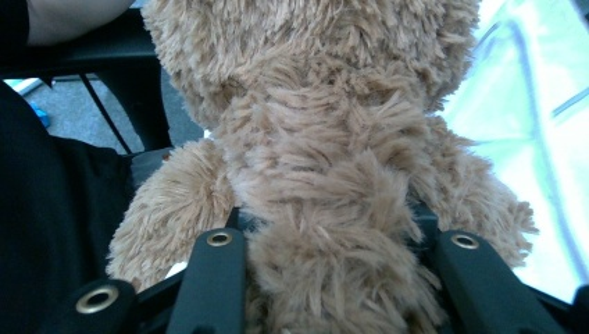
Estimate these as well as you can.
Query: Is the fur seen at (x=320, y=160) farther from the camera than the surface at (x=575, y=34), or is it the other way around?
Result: surface at (x=575, y=34)
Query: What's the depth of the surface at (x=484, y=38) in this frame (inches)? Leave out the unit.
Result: 17.9
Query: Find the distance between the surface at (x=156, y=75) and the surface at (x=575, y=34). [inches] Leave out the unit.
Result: 25.7
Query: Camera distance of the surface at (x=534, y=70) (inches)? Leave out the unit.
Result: 17.0
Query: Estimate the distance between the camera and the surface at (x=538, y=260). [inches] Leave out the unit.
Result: 12.7
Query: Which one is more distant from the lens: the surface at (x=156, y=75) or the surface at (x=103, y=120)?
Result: surface at (x=103, y=120)
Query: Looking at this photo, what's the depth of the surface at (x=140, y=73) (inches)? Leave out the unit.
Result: 17.3
